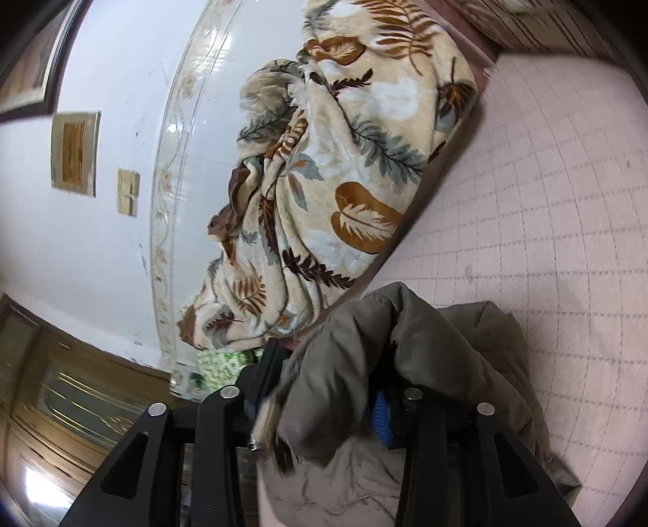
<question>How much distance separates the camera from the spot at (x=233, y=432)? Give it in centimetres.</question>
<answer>6.0</answer>
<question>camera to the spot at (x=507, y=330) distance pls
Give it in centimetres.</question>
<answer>16.6</answer>
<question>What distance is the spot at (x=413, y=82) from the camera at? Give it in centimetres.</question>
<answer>24.3</answer>
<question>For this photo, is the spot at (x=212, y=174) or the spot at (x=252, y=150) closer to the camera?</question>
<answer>spot at (x=252, y=150)</answer>
